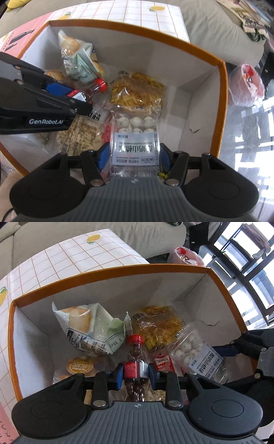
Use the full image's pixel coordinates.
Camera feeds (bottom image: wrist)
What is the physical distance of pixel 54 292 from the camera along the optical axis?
11.9 centimetres

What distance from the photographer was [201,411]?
4.9 centimetres

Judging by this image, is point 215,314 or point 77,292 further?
point 215,314

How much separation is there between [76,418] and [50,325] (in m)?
0.169

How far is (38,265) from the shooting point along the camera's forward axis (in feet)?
0.761

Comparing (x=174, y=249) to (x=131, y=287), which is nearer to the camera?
(x=131, y=287)

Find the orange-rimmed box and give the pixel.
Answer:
(109,273)

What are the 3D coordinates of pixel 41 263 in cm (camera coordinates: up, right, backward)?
(20.7, -27.1, -23.7)

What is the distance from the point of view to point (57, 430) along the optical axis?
0.035 metres

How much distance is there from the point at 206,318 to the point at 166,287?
0.105m

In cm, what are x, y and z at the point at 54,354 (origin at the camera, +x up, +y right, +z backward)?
(-3.0, -13.6, -17.7)

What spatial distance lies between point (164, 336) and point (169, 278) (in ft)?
0.307

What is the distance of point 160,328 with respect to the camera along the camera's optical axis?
0.199 m

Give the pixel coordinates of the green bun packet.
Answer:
(89,327)

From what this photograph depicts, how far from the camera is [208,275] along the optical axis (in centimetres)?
19.1

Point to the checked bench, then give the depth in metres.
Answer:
(68,259), 0.256 metres

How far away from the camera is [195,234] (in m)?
0.714

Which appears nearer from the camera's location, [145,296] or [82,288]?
[82,288]

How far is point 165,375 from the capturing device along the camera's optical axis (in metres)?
0.100

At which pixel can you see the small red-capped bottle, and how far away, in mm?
(135, 358), 139 mm

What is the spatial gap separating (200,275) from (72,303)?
0.219 m
